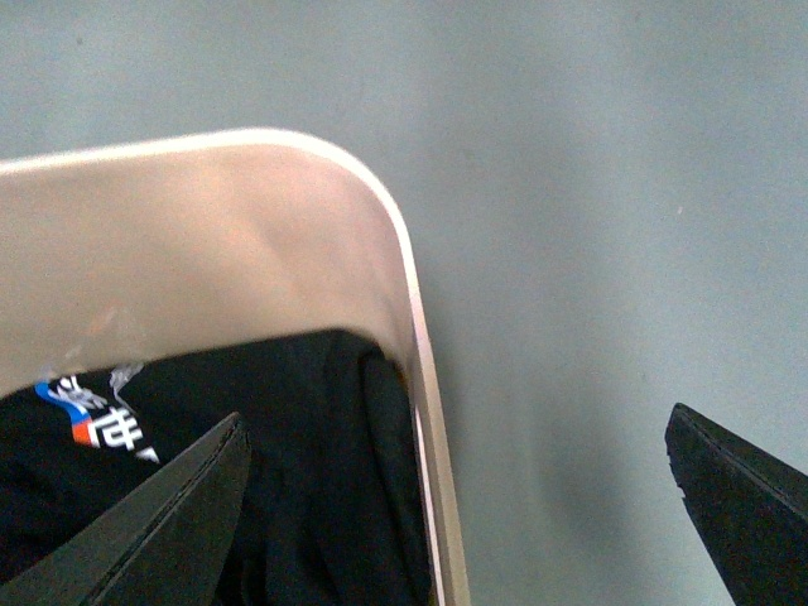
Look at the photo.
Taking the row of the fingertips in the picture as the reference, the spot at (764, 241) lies above it.
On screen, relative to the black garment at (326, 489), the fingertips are higher.
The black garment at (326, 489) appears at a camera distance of 0.26 m.
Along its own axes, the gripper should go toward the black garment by 0.05 m left and 0.14 m down.
